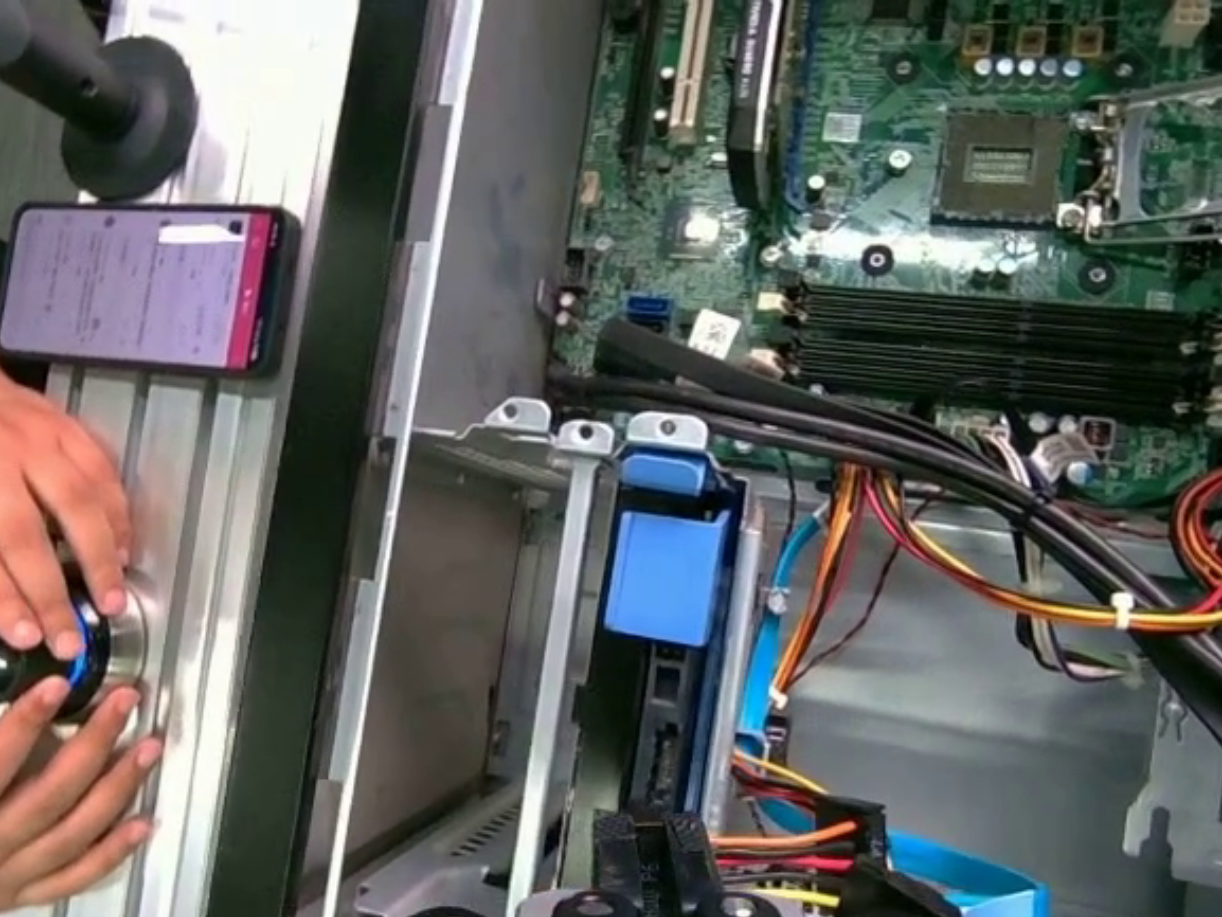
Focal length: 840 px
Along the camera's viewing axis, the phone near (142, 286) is 39 cm out.
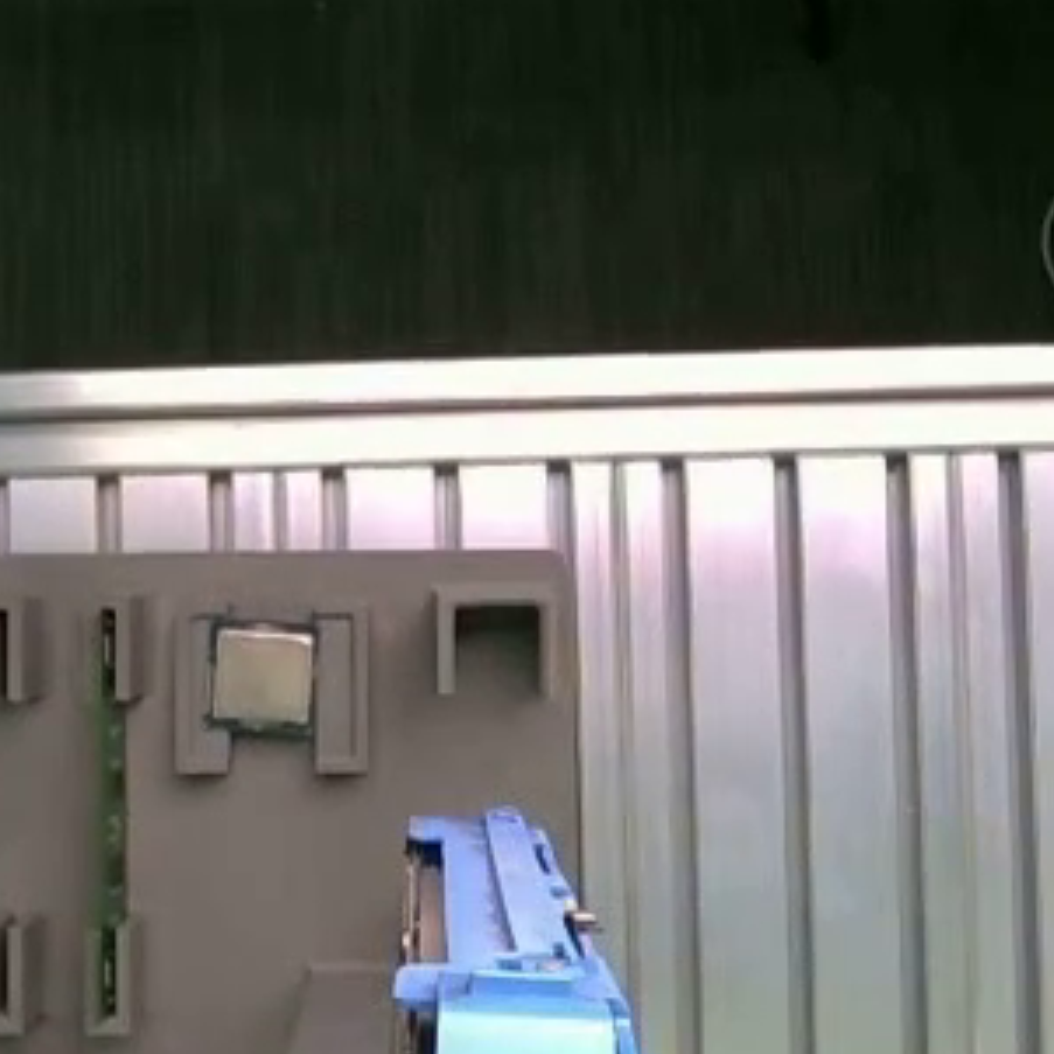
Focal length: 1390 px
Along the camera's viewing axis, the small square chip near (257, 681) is 46 cm out.
